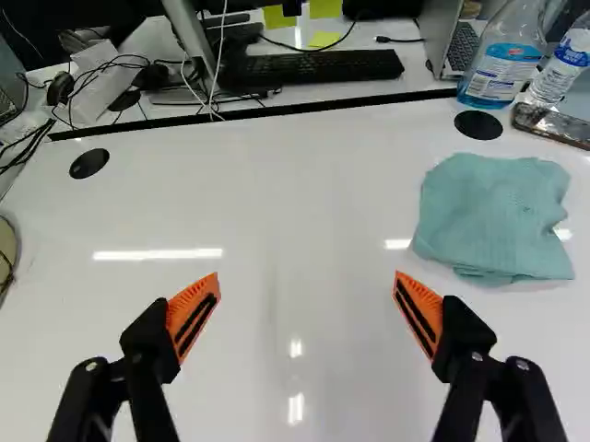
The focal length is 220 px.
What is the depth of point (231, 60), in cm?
56.6
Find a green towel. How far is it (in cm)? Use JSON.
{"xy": [490, 211], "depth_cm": 30.1}
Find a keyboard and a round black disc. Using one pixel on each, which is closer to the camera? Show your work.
Keyboard: at (328, 66), depth ≈ 52.5 cm
Round black disc: at (477, 124), depth ≈ 43.9 cm
Depths: 43.9 < 52.5
Closer: round black disc
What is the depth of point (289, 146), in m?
0.454
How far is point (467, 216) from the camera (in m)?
0.313
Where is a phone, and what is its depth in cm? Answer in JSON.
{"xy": [541, 122], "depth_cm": 41.6}
